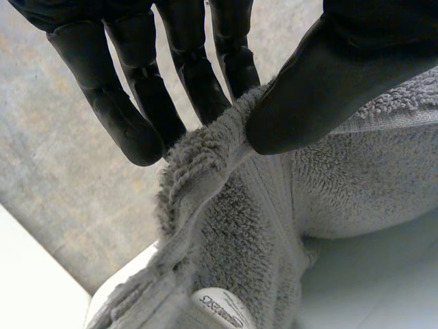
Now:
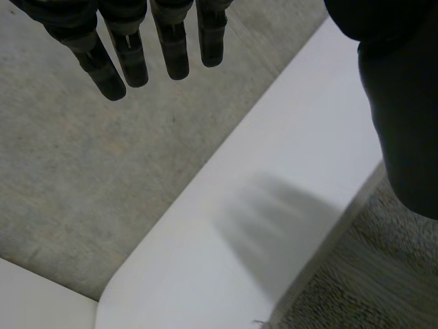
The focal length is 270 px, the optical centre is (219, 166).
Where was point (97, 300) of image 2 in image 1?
[92, 295]
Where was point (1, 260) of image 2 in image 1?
[40, 246]
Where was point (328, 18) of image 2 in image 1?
hidden
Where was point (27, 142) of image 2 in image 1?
[82, 171]
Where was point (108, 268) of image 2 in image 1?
[106, 272]
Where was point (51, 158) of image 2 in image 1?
[94, 184]
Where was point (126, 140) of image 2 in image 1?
[145, 182]
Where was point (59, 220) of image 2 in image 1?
[85, 227]
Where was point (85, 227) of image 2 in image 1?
[100, 237]
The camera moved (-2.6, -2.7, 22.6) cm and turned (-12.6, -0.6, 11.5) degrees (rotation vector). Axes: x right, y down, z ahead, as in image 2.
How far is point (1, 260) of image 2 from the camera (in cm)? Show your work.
Match in image 1: (40, 246)
Lens distortion: small
Corrected for the turn = (40, 246) rotated by (12.6, 0.6, -11.5) degrees = (66, 216)
Shift in x = 66 - 1 = 65 px
Pixels from centre = 66 - 219 = -153 px
Depth = (focal length * move right - pixels from centre * move ahead) / shift = (270 * (-2.6) - (-153) * 22.6) / 65 = (-702 - (-3457.8)) / 65 = 2755.8 / 65 = 42.4 cm
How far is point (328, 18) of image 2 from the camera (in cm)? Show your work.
Match in image 1: hidden, so can't triangulate
Depth ≈ 54.1 cm
